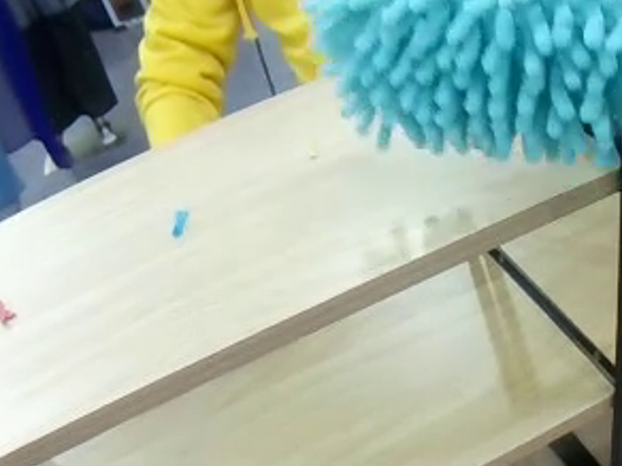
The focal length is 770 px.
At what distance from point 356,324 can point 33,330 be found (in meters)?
0.266

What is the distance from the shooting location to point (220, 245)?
0.387 m

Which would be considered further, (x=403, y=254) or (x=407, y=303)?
(x=407, y=303)

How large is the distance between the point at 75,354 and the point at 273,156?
0.519 ft

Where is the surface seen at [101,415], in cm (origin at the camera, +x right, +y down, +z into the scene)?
(-9.4, 7.9, 32.7)

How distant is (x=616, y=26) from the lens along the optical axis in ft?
0.799

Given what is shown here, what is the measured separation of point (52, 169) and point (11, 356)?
255.1 centimetres

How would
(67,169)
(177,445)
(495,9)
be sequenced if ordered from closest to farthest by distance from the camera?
(495,9), (177,445), (67,169)

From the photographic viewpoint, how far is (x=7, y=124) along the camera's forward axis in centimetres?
260.5

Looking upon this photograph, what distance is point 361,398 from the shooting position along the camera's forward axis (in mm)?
519

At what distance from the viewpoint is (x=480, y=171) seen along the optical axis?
37.9 centimetres

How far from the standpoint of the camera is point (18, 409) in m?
0.337

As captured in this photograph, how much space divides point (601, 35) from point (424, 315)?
0.344 meters

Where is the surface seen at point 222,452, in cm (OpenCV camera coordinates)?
(-6.2, 14.9, 51.4)

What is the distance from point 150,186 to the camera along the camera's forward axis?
450 mm

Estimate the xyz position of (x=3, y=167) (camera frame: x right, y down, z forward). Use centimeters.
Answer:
(-108.7, -25.7, 260.0)

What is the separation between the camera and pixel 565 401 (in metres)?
0.474

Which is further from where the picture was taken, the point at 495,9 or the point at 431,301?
the point at 431,301

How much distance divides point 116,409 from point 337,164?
17.4 cm

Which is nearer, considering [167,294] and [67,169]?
[167,294]

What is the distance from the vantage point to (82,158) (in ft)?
9.094

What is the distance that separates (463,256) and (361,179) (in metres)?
0.075

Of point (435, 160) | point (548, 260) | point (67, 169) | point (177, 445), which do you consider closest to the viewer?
point (435, 160)
